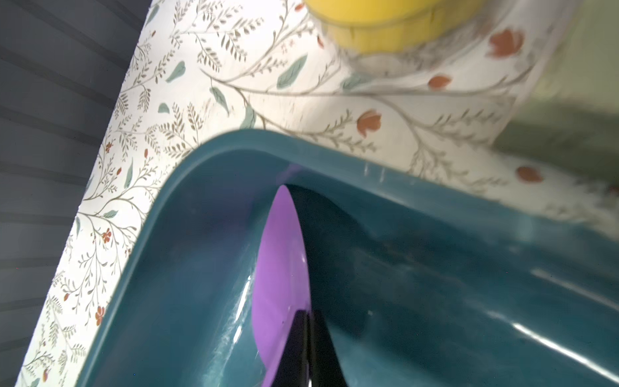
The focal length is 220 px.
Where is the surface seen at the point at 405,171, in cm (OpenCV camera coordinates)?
(5.3, -1.1, 12.4)

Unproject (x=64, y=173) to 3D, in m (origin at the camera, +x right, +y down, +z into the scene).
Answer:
(-0.316, -0.024, 0.283)

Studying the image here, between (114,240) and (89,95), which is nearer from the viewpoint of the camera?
(114,240)

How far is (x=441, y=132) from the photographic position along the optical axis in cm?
12.0

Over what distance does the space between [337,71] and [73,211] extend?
38.0 cm

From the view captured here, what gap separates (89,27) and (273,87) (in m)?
0.296

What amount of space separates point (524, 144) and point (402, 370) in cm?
11.1

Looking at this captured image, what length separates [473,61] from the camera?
0.118 m

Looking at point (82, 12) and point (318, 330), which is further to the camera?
point (82, 12)

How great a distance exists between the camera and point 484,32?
11.6 centimetres

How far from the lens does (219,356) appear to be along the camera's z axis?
147 mm

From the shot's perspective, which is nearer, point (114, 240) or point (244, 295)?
point (244, 295)

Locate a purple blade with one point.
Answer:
(279, 265)

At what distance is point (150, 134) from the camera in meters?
0.241

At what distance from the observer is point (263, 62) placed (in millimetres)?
186

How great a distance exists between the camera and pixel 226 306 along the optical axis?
0.497ft

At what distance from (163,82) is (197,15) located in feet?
0.256

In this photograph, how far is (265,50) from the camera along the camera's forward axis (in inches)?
7.34
